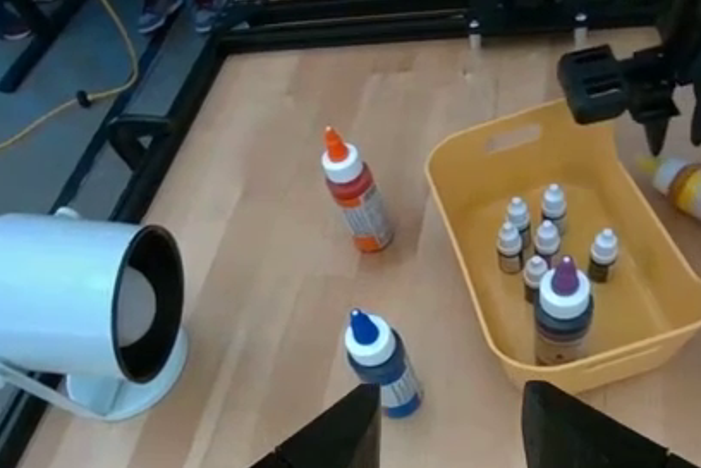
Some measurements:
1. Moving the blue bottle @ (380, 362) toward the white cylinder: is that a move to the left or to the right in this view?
left
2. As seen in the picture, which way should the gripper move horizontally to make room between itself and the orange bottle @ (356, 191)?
right
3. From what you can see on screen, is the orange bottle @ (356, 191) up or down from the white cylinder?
up
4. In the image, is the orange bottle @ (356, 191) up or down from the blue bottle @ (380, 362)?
up
